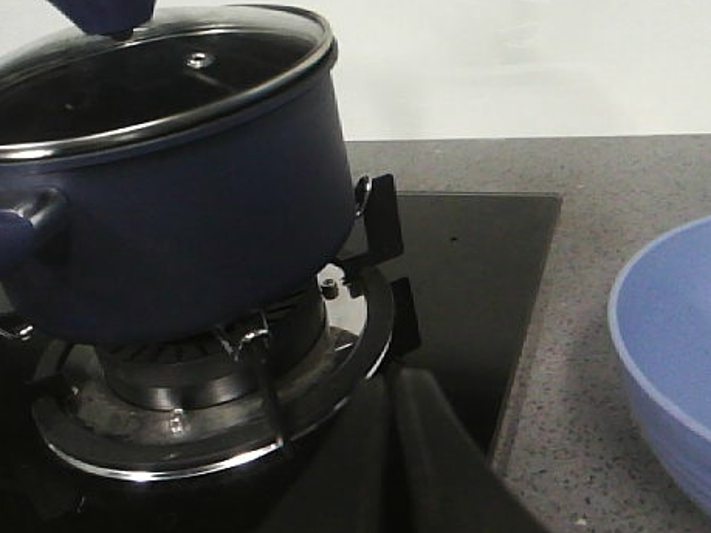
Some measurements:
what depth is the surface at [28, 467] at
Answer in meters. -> 0.35 meters
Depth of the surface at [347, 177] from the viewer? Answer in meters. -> 0.34 meters
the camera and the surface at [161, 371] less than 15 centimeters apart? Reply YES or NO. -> NO
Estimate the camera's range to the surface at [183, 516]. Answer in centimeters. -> 31 centimeters
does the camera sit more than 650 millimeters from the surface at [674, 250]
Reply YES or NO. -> NO
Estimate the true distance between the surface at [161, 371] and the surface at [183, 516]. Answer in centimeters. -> 6 centimeters
